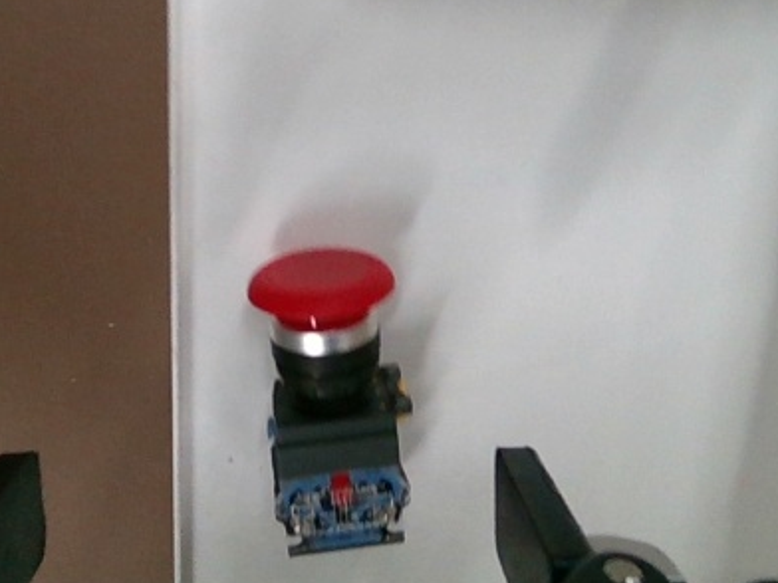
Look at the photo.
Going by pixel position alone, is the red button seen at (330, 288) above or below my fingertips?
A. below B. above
B. above
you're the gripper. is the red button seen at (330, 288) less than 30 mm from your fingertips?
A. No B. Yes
A. No
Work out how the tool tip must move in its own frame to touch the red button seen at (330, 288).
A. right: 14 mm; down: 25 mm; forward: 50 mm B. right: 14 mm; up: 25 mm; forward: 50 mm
B. right: 14 mm; up: 25 mm; forward: 50 mm
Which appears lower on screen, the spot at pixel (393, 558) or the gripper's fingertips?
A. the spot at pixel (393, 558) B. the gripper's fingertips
A. the spot at pixel (393, 558)
